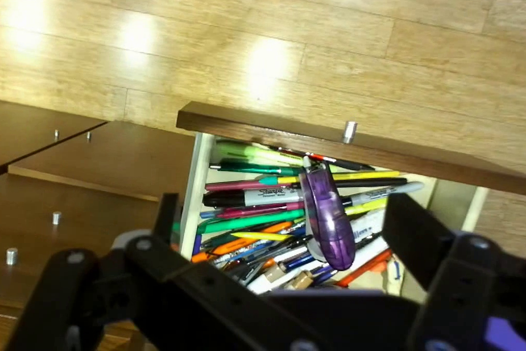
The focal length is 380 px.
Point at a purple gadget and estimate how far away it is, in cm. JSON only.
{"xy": [332, 224], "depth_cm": 40.7}
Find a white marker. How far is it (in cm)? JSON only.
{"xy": [369, 225], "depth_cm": 45.5}
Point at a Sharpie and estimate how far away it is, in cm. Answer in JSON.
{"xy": [258, 198], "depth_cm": 45.9}
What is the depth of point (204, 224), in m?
0.479
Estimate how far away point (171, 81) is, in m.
1.355
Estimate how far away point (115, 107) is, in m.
1.389
